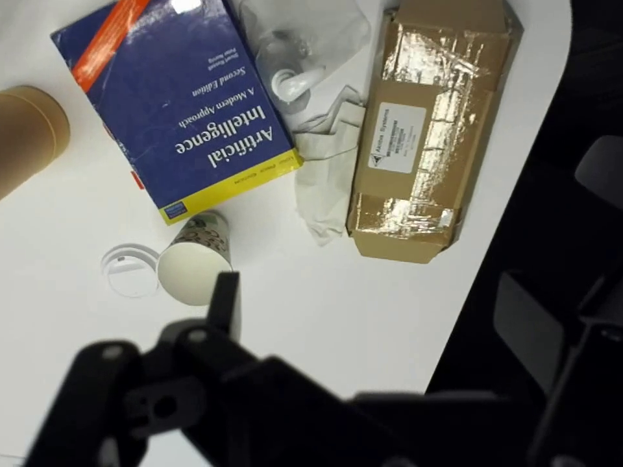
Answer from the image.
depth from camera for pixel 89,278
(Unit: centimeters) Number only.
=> 66
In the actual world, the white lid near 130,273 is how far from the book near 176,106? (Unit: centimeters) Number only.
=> 25
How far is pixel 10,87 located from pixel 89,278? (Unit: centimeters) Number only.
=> 27
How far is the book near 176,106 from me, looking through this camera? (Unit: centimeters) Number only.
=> 52
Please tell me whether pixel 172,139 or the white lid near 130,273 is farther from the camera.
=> white lid near 130,273
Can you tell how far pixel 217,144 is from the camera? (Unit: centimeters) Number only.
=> 54
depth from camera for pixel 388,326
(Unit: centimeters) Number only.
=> 75
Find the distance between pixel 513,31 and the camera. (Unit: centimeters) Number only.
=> 52
